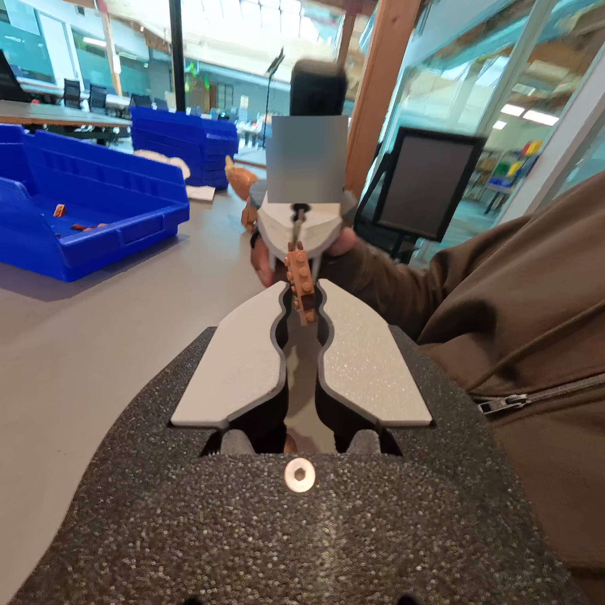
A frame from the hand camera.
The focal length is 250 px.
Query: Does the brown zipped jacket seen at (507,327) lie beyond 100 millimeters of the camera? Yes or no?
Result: yes
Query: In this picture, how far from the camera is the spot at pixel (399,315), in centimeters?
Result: 36.8
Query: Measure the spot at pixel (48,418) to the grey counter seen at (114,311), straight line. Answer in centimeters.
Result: 11.4
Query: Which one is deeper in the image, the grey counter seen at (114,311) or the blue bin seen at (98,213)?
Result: blue bin
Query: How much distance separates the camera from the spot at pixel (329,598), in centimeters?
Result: 3.7
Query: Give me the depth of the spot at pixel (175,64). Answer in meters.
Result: 1.213
